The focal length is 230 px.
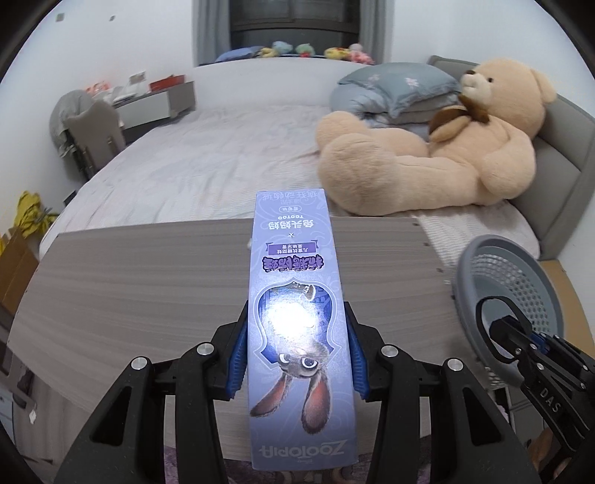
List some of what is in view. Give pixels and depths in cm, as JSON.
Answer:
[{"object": "grey wood-grain table", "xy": [130, 290], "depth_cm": 24.0}, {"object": "long purple toothpaste box", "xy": [298, 317], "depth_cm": 9.7}]

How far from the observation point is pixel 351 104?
930mm

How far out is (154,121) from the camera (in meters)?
1.135

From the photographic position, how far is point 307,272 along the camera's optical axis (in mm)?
108

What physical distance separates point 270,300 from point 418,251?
10.94 inches

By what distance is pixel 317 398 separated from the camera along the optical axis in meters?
0.077

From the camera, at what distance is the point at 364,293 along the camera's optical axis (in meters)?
0.254

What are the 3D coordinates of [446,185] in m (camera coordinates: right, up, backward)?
(0.391, 0.167, -0.492)

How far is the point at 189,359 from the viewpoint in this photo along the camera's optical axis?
69 millimetres

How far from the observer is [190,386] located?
56mm

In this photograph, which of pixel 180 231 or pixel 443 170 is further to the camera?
pixel 443 170

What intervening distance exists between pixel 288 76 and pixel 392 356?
5.917 ft

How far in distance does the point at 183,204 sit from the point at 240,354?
0.553 meters

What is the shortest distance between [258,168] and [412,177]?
45.2 centimetres

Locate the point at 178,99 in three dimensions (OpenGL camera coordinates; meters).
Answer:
(-0.796, 0.996, -1.126)

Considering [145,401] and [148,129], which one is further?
[148,129]

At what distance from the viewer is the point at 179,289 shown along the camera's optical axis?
0.817ft

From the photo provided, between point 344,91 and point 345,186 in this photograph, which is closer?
point 345,186
